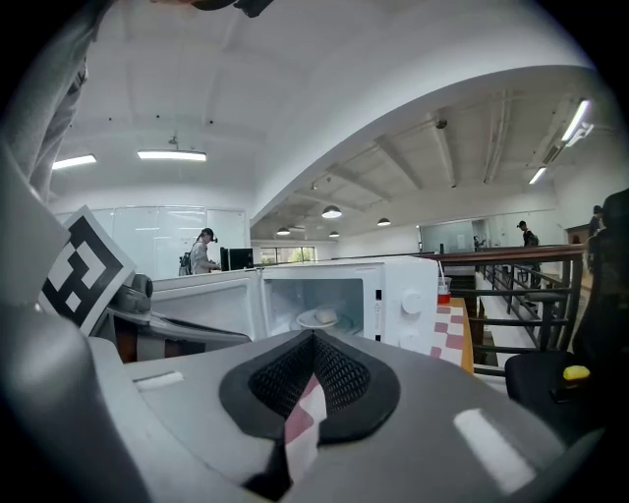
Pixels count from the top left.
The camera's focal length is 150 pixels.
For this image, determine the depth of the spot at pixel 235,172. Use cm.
326.3
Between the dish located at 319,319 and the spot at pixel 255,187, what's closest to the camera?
dish located at 319,319
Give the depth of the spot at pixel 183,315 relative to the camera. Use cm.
24.7
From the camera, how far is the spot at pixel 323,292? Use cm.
64.2
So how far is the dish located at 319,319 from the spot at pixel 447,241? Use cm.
568.3
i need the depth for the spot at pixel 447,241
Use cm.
402.0
